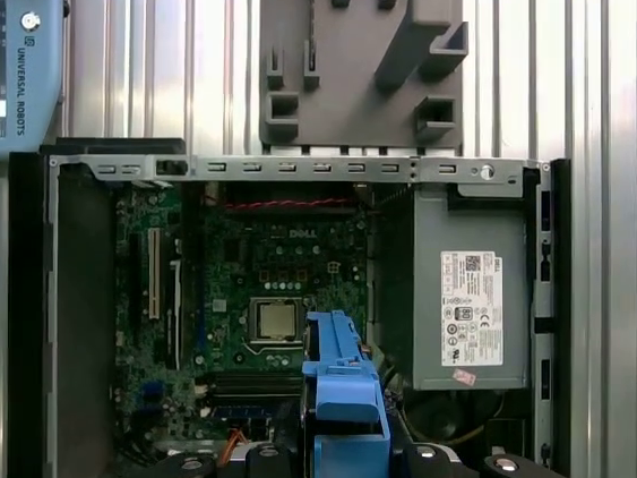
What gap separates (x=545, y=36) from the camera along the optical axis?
47.6cm

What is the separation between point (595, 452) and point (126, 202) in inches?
21.47

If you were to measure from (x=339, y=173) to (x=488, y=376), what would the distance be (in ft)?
0.56

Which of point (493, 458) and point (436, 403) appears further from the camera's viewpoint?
point (436, 403)

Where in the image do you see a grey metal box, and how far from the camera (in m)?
(464, 308), 0.304 m

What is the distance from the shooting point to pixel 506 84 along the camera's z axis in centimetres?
47.2

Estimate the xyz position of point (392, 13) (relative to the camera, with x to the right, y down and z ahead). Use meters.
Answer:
(0.074, -0.229, 0.456)

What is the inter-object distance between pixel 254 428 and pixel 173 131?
0.30 m

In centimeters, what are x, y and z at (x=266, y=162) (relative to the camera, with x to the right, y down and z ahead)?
(-3.3, -4.8, 28.3)

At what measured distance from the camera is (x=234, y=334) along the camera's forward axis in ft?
1.42

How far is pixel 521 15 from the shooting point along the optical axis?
475mm

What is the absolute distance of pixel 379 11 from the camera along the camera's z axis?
455mm

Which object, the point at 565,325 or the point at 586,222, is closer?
the point at 565,325

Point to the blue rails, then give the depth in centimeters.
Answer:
(345, 419), 12.7 centimeters

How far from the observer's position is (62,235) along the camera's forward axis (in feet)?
0.95

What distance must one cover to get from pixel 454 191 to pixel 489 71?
0.24 metres

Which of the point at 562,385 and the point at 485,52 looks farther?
the point at 485,52

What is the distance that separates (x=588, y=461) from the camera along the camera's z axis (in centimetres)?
46.8

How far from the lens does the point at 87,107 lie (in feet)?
1.44
